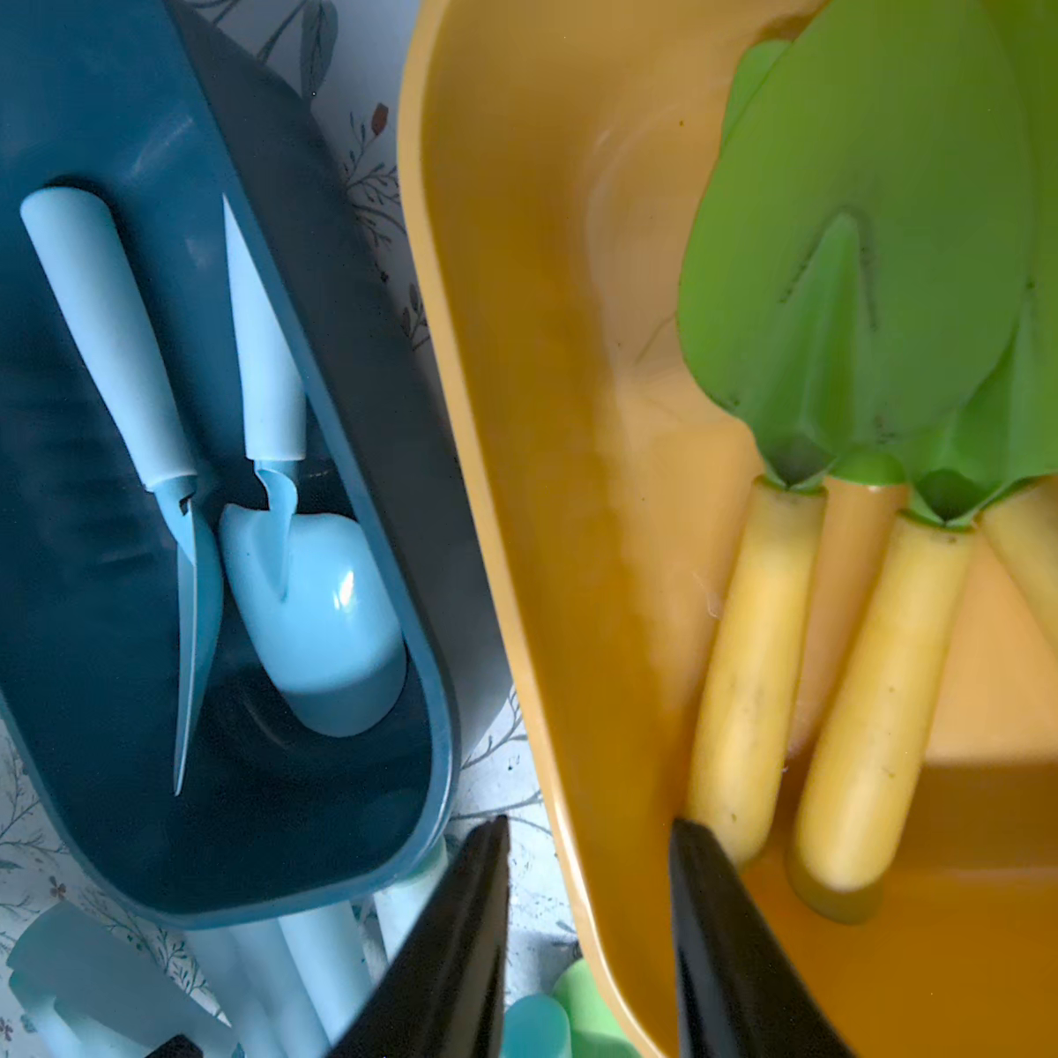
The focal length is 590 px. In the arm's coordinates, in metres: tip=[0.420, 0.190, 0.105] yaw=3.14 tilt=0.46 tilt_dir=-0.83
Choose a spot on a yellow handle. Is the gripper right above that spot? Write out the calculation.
Yellow handle: at (747, 685)
Spot straight below the gripper: (692, 661)
Error right in the image ≈ 0.018 m
Error up in the image ≈ 0.006 m, after correcting for the viewing angle (in raw pixels, the point is below the landing spot)
Image right, in the arm's axes = (cos(yaw), sin(yaw)) = (cos(3.14), sin(3.14)) = (-1.000, 0.002)
Image up, in the arm's axes = (-sin(yaw), cos(yaw)) = (-0.002, -1.000)
Move = error right × image right + error up × image up = 0.018 × (-1.000, 0.002) + 0.006 × (-0.002, -1.000) = (-0.018, -0.006) m
New position = tip + move = (0.420, 0.190) + (-0.018, -0.006) = (0.402, 0.184) m
Length of the move = √((-0.018)² + (-0.006)²) = 0.019 m
Lined up (within 0.02 m)? 0.019 < 0.02, so yes
